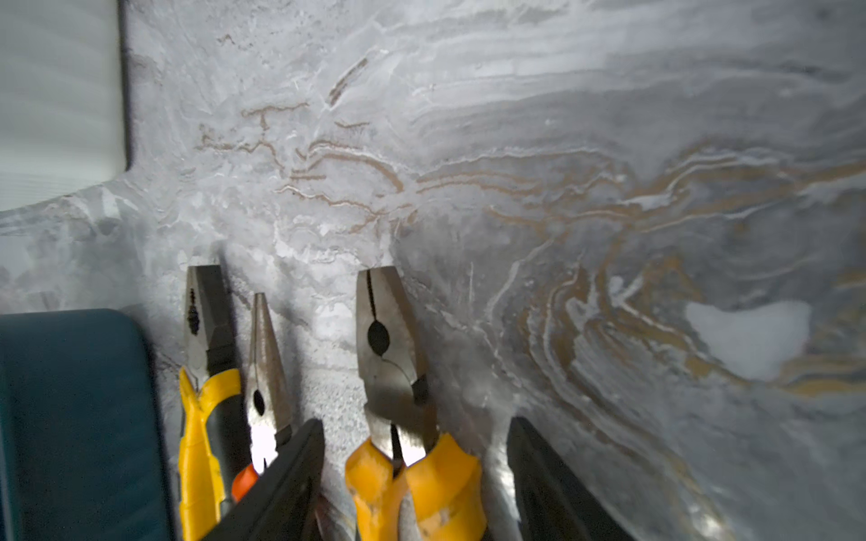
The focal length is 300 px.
Prompt: How would you describe where the pliers near (413,459) is, relative to the fingers, on all three gripper axes?
Response: Left: 0.2cm / down: 0.4cm / back: 0.4cm.

